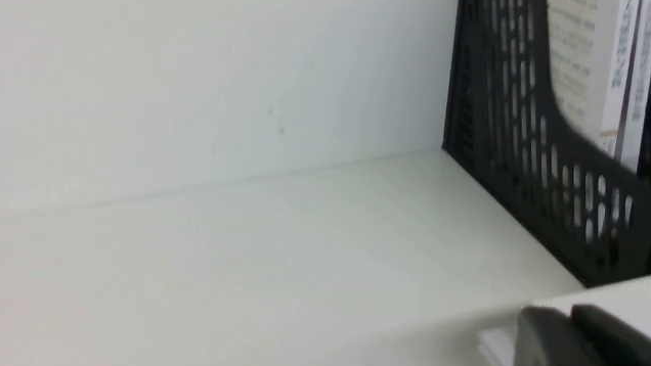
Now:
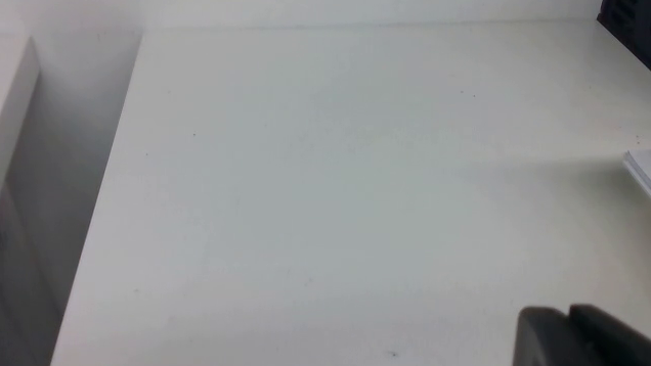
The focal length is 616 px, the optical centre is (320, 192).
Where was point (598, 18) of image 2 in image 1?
[443, 147]
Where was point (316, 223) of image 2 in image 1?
out of view
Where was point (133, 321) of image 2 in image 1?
out of view
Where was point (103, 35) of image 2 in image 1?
out of view
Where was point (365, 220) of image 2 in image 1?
out of view
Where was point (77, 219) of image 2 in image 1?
out of view
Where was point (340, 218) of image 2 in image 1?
out of view
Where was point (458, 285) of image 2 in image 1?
out of view
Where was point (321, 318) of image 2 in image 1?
out of view
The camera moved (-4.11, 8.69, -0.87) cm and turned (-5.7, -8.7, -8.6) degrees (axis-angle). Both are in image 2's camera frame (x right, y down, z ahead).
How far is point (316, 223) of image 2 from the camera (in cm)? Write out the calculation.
In image 1: out of view, so can't triangulate
Depth ≈ 37.7 cm
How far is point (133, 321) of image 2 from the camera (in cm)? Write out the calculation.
In image 1: out of view, so can't triangulate
Depth ≈ 31.6 cm
